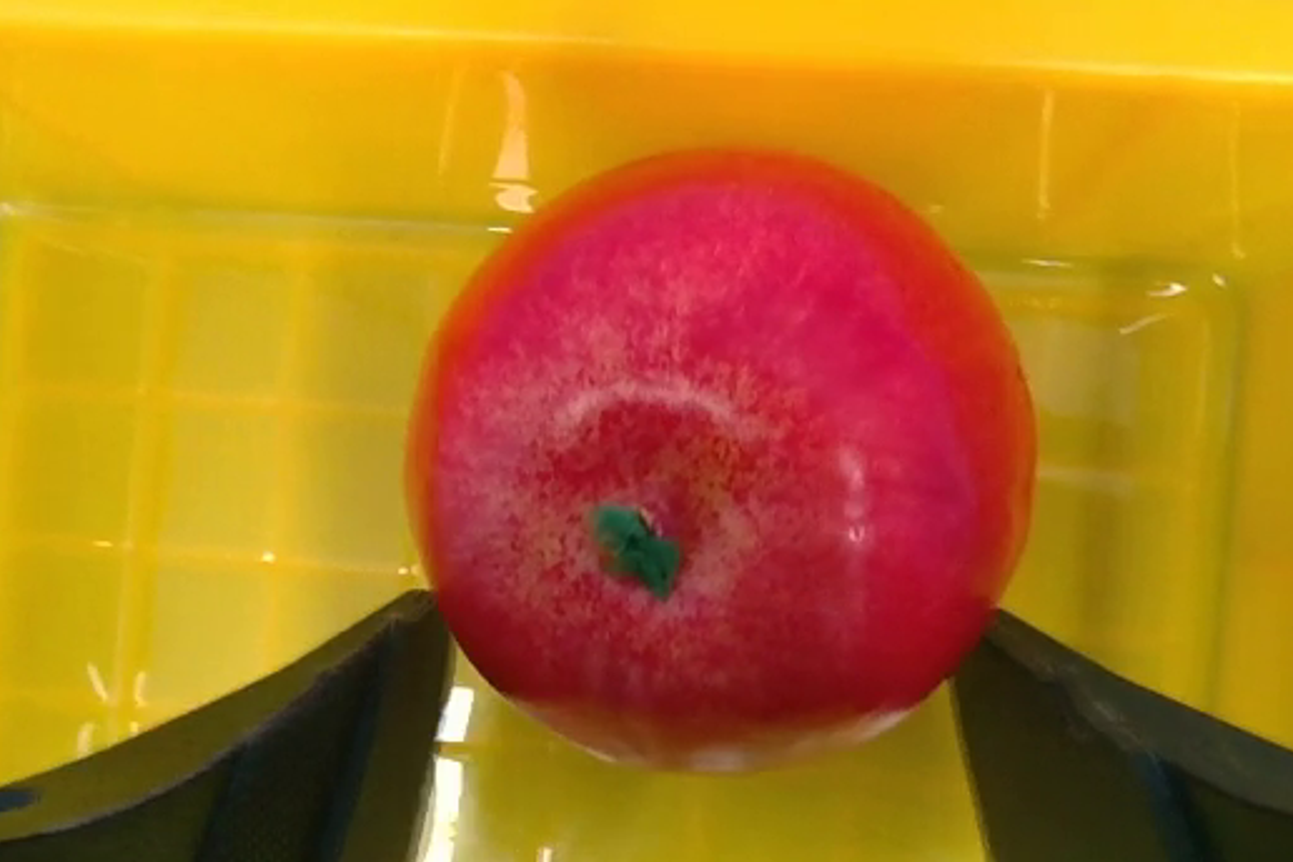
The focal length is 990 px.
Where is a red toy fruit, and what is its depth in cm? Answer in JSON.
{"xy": [720, 454], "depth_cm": 10.1}
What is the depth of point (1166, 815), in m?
0.080
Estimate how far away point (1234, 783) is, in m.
0.076
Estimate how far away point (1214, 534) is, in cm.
16.1
